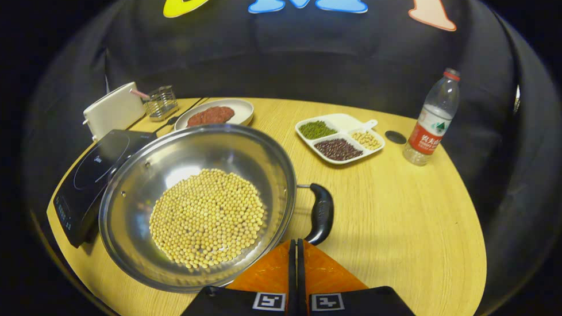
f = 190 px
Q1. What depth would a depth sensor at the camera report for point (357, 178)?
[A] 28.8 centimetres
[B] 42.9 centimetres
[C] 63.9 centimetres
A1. A

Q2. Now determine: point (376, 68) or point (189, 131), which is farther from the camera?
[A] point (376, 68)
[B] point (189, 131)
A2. A

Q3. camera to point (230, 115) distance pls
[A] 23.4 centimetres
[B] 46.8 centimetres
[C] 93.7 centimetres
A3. B

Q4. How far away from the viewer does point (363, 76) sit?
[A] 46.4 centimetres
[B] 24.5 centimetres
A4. A

